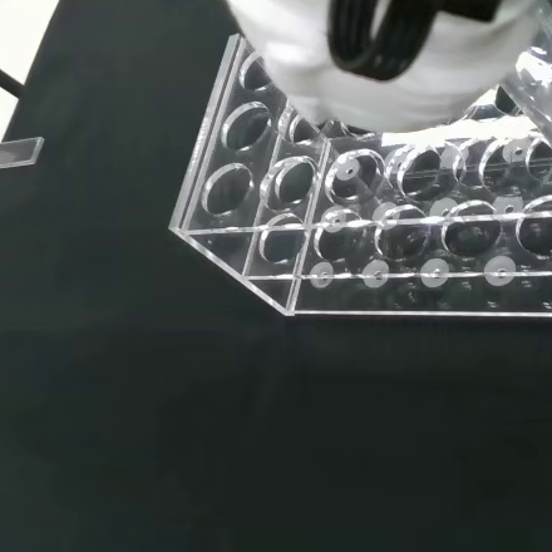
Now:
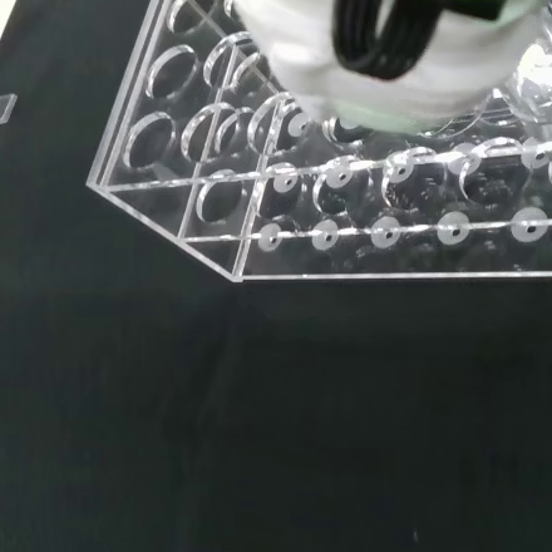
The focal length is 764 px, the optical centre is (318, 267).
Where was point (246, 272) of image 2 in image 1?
[298, 307]
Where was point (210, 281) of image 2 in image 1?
[261, 315]
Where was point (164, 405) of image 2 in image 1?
[220, 432]
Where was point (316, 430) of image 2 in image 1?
[372, 457]
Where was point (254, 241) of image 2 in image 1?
[306, 280]
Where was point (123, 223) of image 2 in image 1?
[172, 258]
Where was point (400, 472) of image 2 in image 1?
[455, 497]
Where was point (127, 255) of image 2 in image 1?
[177, 288]
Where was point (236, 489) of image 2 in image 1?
[295, 512]
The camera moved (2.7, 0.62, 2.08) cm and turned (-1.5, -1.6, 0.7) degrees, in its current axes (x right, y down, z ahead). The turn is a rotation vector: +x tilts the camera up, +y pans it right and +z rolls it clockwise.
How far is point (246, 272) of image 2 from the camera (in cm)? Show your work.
Same point in image 1: (298, 307)
Lens distortion: small
With the camera's turn undone = (298, 307) rotated by (1.5, 1.6, -0.7) degrees = (320, 287)
Disparity in x = 320 − 246 = 74 px
Pixels from centre = 320 − 318 = 2 px
Depth = (focal length × move right − pixels from centre × move ahead) / disparity = (764 × 2.7 − 2 × 2.08) / 74 = (2062.8 − 4.16) / 74 = 2058.64 / 74 = 27.8 cm
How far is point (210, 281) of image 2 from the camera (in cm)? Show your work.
Same point in image 1: (261, 315)
Lens distortion: small
With the camera's turn undone = (261, 315) rotated by (1.5, 1.6, -0.7) degrees = (283, 295)
Disparity in x = 283 − 210 = 73 px
Pixels from centre = 283 − 318 = -35 px
Depth = (focal length × move right − pixels from centre × move ahead) / disparity = (764 × 2.7 − (-35) × 2.08) / 73 = (2062.8 − (-72.8)) / 73 = 2135.6 / 73 = 29.3 cm
